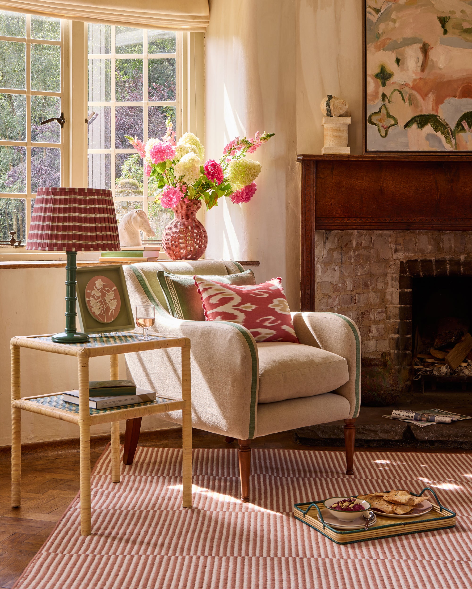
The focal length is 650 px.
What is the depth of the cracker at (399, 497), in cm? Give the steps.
Opposite edges: (384, 495), (409, 498)
Real size ≈ 8.9 cm
Size in pixels = √((409 − 384)² + (498 − 495)²) = 25 px
Depth = focal length × real size / size in pixels = 650 × 8.9 / 25 = 231.4 cm
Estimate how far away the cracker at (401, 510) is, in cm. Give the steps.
Opposite edges: (391, 505), (413, 507)
Real size ≈ 7.6 cm
Size in pixels = √((413 − 391)² + (507 − 505)²) = 22 px
Depth = focal length × real size / size in pixels = 650 × 7.6 / 22 = 224.5 cm
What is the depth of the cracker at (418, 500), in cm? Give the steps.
Opposite edges: (405, 502), (429, 497)
Real size ≈ 8.3 cm
Size in pixels = √((429 − 405)² + (502 − 497)²) = 25 px
Depth = focal length × real size / size in pixels = 650 × 8.3 / 25 = 215.8 cm
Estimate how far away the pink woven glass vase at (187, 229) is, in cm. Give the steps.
Opposite edges: (185, 199), (185, 260)
Real size ≈ 32.3 cm
Size in pixels = 260 − 199 = 61 px
Depth = focal length × real size / size in pixels = 650 × 32.3 / 61 = 344.2 cm
